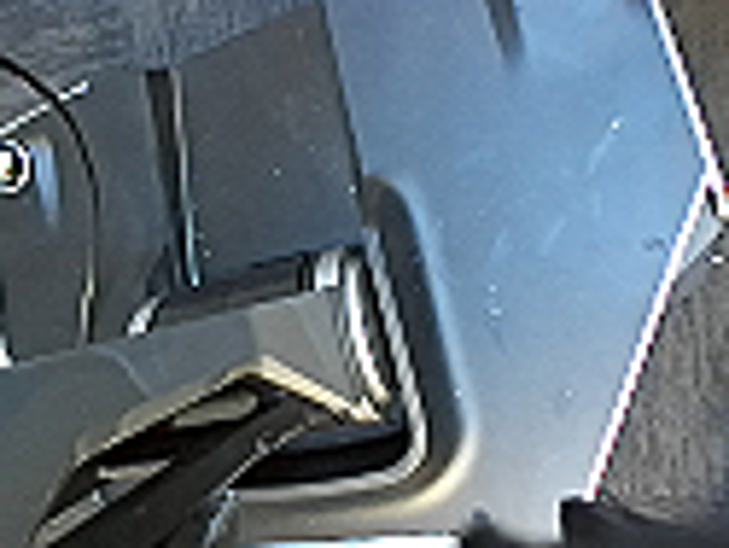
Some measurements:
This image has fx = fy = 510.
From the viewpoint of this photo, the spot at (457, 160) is 0.37 metres away.
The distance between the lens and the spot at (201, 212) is 0.45 metres.
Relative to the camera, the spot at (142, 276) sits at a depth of 0.44 metres.
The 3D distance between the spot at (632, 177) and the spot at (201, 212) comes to 0.34 metres.
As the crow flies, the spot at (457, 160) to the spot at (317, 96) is 0.13 metres.
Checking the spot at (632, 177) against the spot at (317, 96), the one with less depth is the spot at (632, 177).
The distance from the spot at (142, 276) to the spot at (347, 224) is 0.19 metres.
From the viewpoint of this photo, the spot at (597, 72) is 0.35 metres away.
